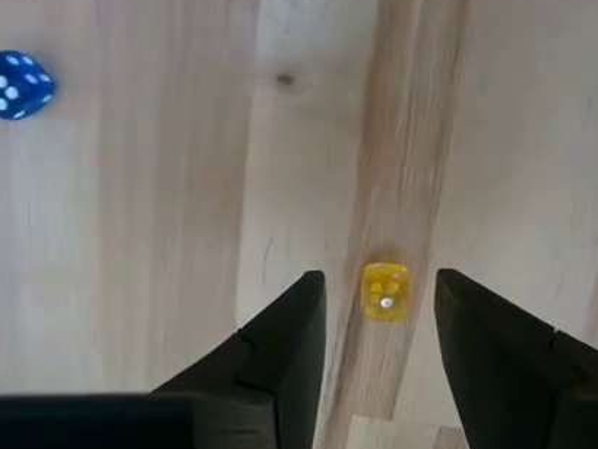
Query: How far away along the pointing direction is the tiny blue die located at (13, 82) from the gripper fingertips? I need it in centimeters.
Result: 3.2 centimeters
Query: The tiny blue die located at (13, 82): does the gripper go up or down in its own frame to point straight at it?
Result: up
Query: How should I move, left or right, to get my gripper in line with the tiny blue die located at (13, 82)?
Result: left
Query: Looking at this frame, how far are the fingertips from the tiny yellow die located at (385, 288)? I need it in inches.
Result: 1.5 inches
